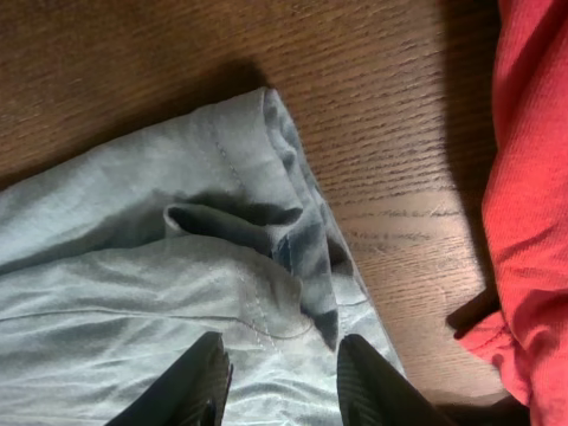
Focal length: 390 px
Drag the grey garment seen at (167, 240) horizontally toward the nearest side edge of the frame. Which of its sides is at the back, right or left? right
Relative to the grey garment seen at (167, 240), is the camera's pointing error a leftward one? no
